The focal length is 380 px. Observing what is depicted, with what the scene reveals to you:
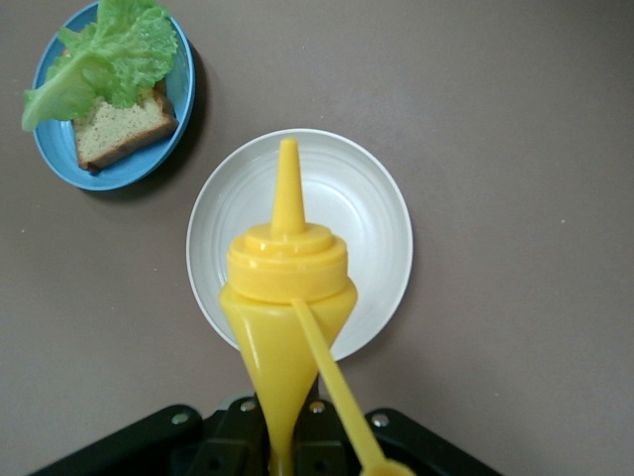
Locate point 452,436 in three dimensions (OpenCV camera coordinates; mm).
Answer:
(104, 155, 299)

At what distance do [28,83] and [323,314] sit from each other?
520 millimetres

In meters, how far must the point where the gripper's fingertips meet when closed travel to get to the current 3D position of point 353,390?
0.176

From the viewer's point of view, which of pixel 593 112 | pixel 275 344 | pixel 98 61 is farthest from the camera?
pixel 98 61

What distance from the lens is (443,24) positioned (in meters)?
0.322

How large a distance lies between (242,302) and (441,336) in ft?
0.774

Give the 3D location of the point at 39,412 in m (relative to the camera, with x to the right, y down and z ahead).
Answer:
(-0.303, 0.186, 0.410)

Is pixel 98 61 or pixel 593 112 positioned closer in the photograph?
pixel 593 112

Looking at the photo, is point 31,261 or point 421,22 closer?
point 421,22

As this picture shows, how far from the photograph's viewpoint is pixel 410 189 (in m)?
0.320

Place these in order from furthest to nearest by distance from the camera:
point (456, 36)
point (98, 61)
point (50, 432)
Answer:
point (50, 432) > point (98, 61) > point (456, 36)

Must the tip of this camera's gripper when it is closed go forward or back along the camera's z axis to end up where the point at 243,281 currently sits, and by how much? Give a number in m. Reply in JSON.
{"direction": "back", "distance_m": 0.051}

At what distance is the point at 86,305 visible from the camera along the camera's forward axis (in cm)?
40.3

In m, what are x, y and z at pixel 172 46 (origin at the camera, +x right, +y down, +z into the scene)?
(-0.139, -0.183, 0.359)

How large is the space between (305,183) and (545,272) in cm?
20.3

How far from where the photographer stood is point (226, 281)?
1.149 ft

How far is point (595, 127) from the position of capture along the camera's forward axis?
28.6 centimetres

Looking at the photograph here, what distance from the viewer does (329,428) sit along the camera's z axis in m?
0.107

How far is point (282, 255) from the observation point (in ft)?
0.372

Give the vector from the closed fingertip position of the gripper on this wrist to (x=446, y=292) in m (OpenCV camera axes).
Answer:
(0.112, -0.018, 0.143)

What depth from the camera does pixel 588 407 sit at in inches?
10.84

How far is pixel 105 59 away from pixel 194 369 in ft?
0.998

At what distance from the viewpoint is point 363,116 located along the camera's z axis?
335mm

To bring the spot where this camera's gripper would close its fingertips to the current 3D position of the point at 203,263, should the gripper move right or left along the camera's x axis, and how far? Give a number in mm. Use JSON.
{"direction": "left", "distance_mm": 94}

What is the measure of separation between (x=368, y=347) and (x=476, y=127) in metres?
0.201

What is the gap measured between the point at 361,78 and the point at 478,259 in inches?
7.27
